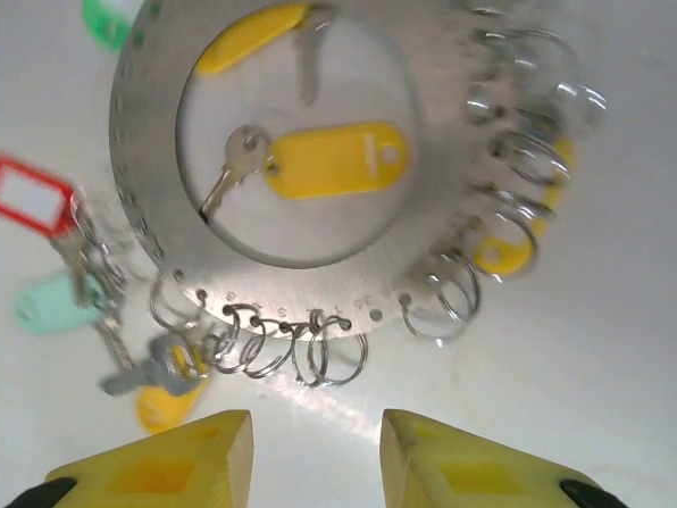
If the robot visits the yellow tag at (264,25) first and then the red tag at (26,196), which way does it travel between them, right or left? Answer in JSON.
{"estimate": "left"}
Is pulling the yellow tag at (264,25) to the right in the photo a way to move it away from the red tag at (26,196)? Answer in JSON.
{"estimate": "yes"}
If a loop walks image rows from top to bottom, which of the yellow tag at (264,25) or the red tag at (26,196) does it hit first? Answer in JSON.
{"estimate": "the yellow tag"}
